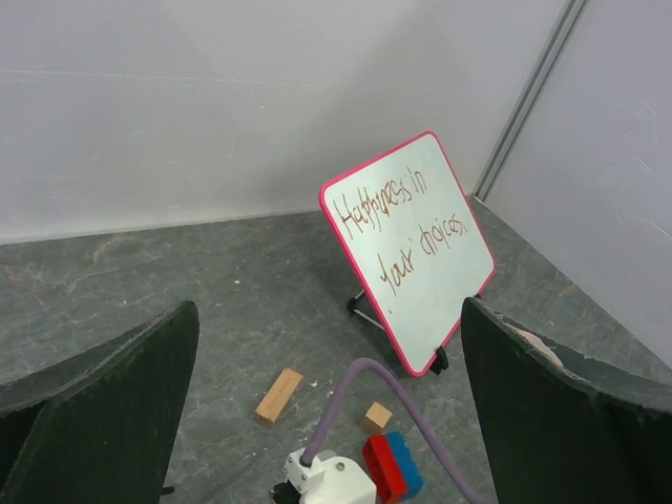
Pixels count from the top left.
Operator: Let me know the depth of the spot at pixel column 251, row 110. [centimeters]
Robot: 71.7 centimeters
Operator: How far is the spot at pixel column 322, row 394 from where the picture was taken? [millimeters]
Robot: 569 millimeters
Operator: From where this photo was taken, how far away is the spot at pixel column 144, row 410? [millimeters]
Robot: 107 millimeters
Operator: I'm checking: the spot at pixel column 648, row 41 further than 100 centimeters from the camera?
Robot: no
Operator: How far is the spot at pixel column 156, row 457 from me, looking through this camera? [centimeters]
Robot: 11.3 centimeters
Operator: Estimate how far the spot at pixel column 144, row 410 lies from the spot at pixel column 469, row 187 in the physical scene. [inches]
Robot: 42.4 inches
